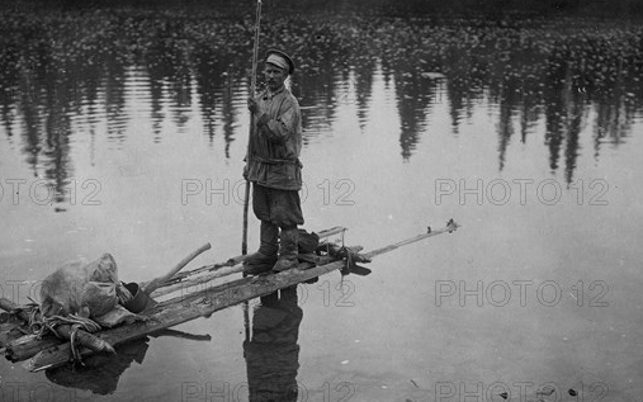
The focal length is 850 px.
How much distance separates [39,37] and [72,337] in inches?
1002

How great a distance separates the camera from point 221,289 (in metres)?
9.80

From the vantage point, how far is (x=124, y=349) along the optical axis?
8.69 meters

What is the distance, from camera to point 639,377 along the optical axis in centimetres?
863

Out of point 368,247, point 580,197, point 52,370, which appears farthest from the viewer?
point 580,197

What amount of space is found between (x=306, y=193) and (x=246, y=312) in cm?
471

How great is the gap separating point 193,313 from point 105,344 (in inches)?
49.8

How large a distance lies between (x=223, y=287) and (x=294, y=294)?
0.94 m

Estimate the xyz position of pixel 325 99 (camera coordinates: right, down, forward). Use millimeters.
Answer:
(98, -2651, 22320)

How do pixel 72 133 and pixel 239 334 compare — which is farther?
pixel 72 133

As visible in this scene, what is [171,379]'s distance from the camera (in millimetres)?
8158

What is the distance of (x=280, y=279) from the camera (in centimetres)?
1011

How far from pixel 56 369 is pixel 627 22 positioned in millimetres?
40740

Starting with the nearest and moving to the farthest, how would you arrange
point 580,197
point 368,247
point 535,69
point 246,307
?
point 246,307 < point 368,247 < point 580,197 < point 535,69

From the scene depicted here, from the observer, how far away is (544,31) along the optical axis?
38190 millimetres

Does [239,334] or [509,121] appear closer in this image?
[239,334]

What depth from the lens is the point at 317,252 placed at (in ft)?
36.7

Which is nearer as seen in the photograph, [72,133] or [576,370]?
[576,370]

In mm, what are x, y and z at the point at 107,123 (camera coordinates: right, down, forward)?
(-4706, -1699, 18656)

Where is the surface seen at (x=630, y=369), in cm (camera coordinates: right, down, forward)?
(317, 173, 878)

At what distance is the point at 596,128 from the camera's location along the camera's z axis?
1969cm

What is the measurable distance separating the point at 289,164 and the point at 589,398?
13.6 ft

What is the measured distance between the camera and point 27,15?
3712 cm
